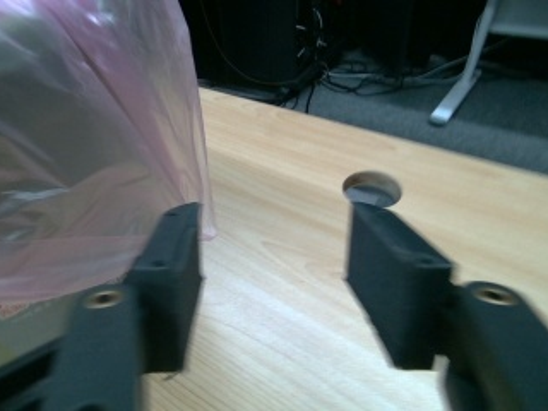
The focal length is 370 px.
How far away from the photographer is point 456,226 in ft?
0.977

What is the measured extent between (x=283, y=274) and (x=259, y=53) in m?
1.424

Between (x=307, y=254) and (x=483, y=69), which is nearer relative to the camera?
(x=307, y=254)

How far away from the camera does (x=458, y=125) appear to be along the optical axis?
1520 millimetres

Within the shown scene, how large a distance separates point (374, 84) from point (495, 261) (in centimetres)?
165.9

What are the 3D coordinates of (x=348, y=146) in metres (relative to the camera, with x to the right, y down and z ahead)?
(0.073, -0.059, 0.379)

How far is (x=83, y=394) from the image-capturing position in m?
0.047

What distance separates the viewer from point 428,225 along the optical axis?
0.983ft

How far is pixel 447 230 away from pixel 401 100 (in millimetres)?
1530

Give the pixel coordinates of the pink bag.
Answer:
(38, 144)

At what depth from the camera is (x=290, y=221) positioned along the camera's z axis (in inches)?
12.07

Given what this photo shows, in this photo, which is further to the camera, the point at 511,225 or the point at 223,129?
the point at 223,129

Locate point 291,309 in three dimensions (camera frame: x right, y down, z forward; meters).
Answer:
(0.011, 0.069, 0.249)

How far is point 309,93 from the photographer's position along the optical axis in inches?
69.54

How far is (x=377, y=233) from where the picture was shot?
0.085 meters

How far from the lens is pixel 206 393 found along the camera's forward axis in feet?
0.694

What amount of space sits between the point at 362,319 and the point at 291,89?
1585 mm

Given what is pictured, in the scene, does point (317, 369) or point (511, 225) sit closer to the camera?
point (317, 369)
